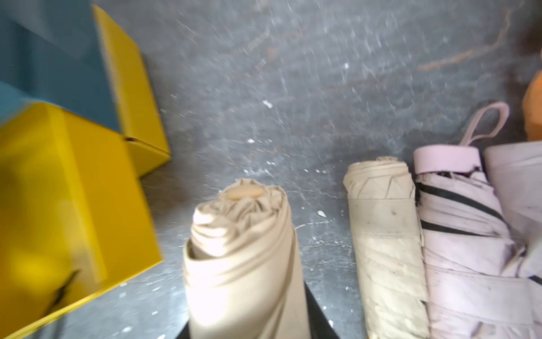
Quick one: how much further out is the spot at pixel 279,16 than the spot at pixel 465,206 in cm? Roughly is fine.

12

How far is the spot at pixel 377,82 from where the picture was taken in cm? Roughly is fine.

23

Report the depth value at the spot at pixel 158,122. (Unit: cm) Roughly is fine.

28

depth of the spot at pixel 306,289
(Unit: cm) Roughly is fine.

10

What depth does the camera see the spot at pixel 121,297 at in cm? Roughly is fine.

26

